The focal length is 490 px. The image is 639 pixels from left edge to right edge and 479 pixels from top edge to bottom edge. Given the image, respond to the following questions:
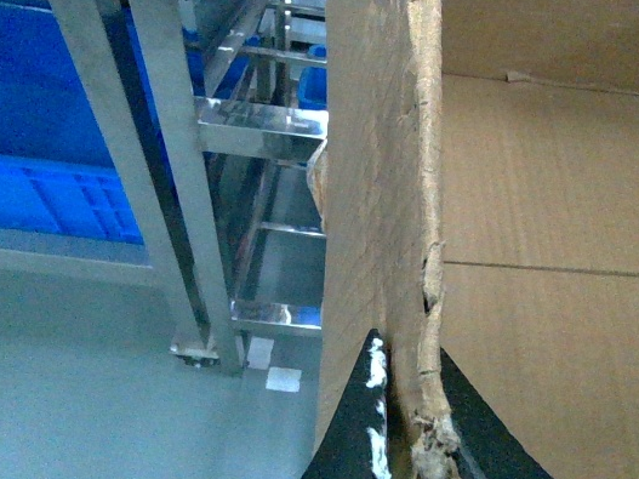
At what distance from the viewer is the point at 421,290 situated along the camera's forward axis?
0.075 meters

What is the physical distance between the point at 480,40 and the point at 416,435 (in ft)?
1.003

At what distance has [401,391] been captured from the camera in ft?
0.259

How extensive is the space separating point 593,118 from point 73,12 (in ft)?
1.327

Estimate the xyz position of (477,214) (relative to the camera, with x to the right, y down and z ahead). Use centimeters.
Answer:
(9.8, -1.6, 30.0)

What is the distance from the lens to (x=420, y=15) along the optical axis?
0.088 m

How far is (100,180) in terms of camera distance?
62.4 centimetres

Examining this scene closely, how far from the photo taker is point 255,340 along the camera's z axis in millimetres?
1052

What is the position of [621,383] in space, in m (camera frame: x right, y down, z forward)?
(0.167, 0.080, 0.260)

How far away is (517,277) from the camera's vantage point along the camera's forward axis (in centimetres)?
28.3

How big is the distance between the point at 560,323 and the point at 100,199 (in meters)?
0.579

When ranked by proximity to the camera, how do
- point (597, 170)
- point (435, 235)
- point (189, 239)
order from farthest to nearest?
point (189, 239), point (597, 170), point (435, 235)

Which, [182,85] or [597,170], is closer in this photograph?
[597,170]

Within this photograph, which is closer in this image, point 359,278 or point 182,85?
point 359,278

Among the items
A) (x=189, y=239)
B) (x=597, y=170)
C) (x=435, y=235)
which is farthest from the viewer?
(x=189, y=239)

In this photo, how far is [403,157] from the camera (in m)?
0.088

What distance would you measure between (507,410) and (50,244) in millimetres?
678

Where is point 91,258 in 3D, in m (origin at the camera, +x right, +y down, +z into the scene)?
(-0.319, 0.027, 0.713)

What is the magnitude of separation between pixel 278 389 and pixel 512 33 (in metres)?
0.841

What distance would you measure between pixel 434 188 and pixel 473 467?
4.0 cm

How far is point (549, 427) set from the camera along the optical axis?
0.248 metres

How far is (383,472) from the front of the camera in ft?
0.207

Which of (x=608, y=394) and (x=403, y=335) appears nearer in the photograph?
(x=403, y=335)
